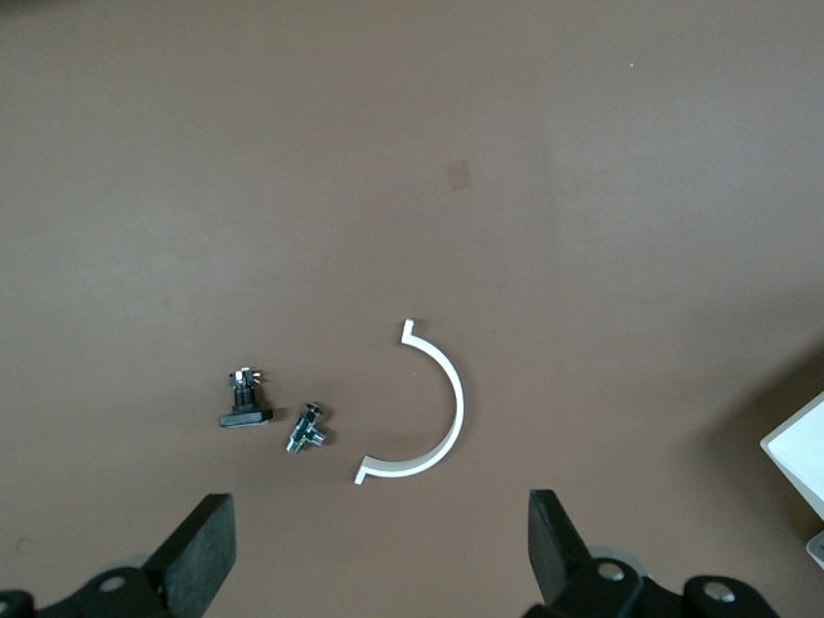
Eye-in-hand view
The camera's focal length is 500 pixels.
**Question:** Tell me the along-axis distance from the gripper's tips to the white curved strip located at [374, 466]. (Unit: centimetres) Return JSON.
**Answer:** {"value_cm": 39.2}

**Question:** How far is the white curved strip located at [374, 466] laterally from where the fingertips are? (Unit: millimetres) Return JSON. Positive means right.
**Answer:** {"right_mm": -38}

